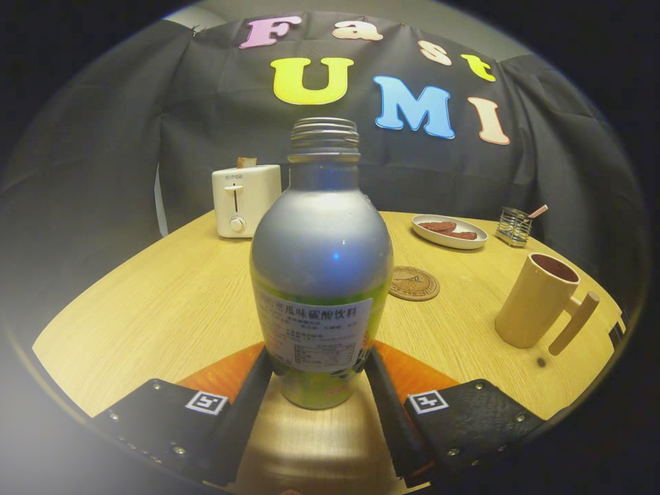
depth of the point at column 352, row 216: 7.9 cm
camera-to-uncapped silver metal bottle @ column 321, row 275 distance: 7.3 cm
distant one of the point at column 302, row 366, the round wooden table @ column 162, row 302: the round wooden table @ column 162, row 302
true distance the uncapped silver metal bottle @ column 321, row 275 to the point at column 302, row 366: 6.0 cm
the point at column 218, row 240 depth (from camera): 40.9 cm
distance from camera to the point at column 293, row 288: 7.5 cm
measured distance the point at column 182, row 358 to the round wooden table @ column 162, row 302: 10.7 cm
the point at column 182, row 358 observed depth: 14.6 cm
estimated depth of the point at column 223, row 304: 22.7 cm
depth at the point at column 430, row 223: 52.8 cm
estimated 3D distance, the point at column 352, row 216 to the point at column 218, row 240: 40.2 cm
